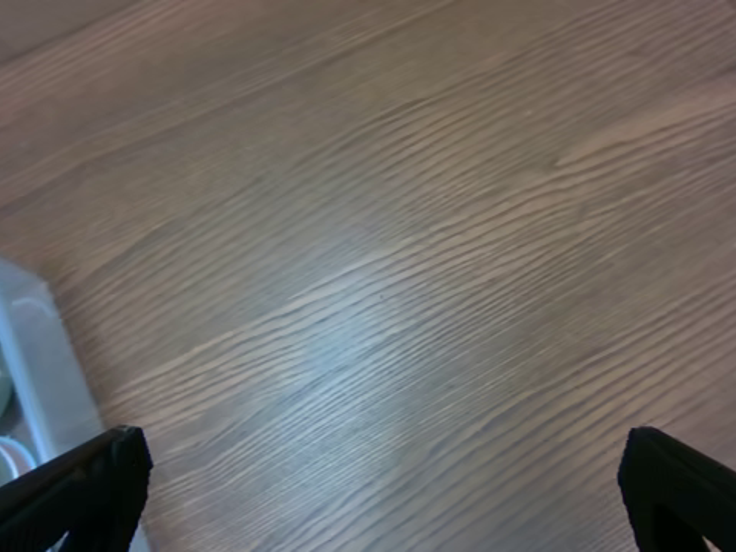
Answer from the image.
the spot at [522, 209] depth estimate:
45.2 centimeters.
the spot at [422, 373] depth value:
41.8 centimeters.
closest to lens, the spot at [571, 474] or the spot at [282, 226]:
The spot at [571, 474].
